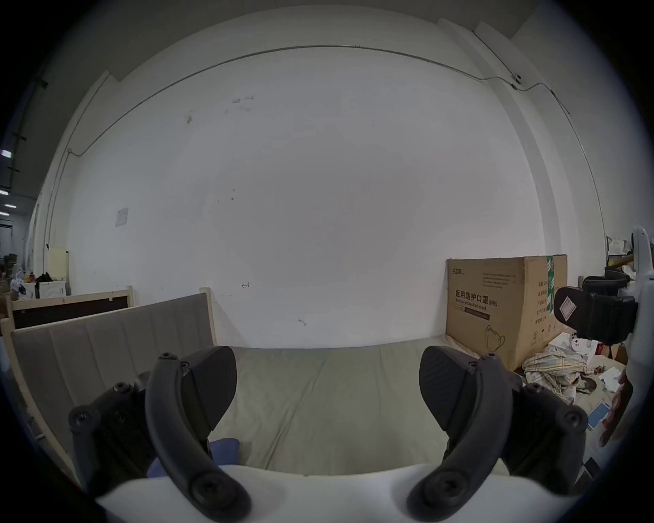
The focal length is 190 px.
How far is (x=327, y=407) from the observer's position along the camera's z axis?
0.542 metres

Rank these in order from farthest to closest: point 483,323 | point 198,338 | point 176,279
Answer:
point 176,279 → point 198,338 → point 483,323

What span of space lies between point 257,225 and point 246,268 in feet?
0.853

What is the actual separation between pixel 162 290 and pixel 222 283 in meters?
0.554

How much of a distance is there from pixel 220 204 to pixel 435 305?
4.977 feet

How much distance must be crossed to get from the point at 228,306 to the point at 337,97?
165.5 centimetres

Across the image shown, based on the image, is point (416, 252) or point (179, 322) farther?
point (416, 252)

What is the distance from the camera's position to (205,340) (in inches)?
36.83

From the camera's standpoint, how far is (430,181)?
1.103m

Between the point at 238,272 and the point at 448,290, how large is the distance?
131.6 cm

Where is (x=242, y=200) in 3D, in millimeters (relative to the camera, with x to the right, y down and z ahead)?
(-524, -386, 1088)

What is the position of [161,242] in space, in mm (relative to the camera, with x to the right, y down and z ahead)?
(-1210, -145, 1072)

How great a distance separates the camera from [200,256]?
1.078 m

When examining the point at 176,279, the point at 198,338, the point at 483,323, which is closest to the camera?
the point at 483,323

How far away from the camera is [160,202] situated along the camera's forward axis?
1.076 m

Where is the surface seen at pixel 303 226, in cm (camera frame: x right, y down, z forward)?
(-13.8, -20.6, 109.3)

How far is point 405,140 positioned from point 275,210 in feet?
3.296

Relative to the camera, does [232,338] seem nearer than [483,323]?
No

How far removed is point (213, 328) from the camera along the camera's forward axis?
1.056 metres

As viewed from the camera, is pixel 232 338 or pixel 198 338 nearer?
pixel 198 338

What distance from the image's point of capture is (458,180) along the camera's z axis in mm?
1098

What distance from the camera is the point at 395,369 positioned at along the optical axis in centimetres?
75.8

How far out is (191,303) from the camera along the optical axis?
34.40 inches
